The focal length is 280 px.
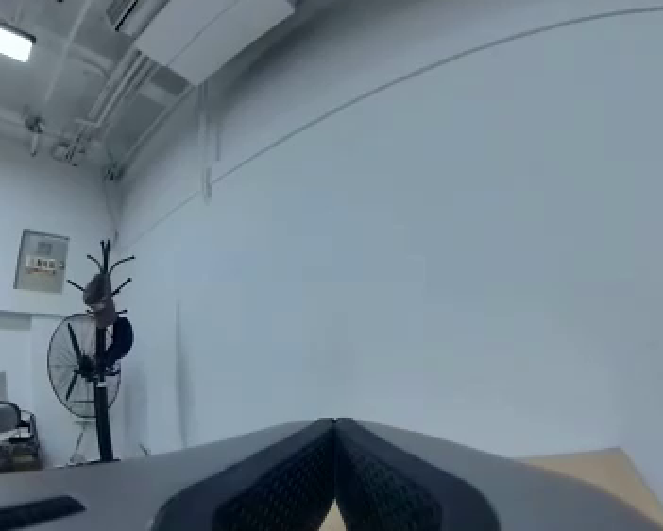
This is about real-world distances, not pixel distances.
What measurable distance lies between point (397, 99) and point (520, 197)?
24.18 inches

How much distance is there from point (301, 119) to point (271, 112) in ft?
0.891

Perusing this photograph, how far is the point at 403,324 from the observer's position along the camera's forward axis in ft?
2.875

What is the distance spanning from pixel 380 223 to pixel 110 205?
9.676ft

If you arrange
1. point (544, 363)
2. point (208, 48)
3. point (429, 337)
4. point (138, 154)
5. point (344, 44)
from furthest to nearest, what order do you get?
point (138, 154) > point (208, 48) > point (344, 44) > point (429, 337) > point (544, 363)

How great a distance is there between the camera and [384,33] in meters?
1.126

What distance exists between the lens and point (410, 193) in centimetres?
93.7

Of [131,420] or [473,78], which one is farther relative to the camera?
[131,420]

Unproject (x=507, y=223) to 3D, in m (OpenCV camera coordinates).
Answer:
(0.513, -0.126, 0.753)

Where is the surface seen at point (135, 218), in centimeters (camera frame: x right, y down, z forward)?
(-176.6, -43.7, 227.5)

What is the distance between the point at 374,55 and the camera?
1130 millimetres

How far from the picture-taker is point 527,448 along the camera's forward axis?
1.988ft

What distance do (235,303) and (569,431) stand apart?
137.3 centimetres

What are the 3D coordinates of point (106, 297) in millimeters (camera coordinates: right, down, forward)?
(-1123, 151, 1211)

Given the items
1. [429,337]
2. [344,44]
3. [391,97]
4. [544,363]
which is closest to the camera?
[544,363]

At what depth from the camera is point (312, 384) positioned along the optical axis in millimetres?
1020

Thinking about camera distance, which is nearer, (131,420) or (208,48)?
(208,48)

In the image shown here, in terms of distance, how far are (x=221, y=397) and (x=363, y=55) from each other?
1.779 m

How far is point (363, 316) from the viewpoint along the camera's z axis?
3.139 ft

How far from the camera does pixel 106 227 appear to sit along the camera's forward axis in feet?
8.085

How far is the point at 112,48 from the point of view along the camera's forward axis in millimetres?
1508

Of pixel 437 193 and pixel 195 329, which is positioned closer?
pixel 437 193

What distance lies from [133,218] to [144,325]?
3.490 feet
